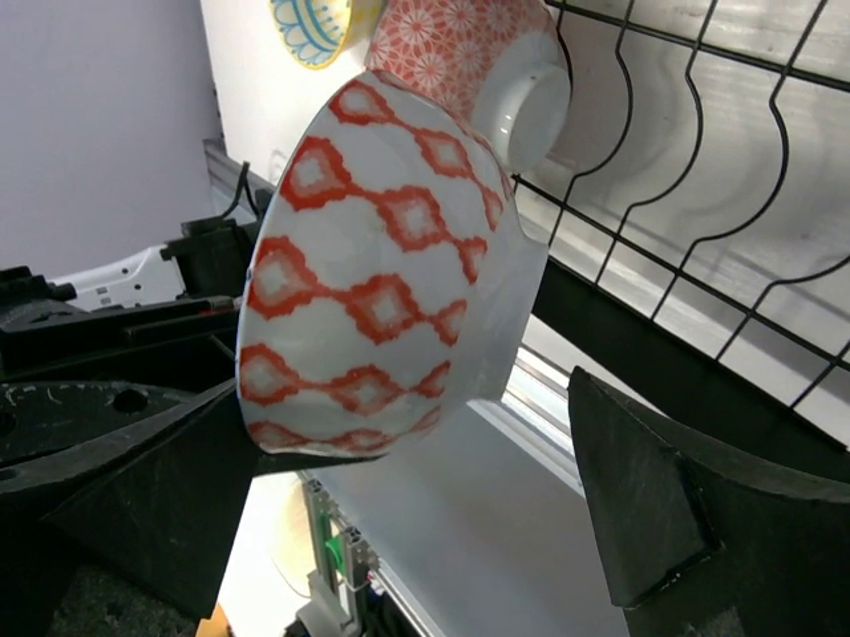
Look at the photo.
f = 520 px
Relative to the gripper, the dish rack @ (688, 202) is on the right.
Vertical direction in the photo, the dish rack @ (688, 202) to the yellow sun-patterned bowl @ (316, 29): up.
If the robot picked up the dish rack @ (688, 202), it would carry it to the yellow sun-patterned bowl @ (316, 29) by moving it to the left in the frame.
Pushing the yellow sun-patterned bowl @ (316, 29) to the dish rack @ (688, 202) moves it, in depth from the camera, closer
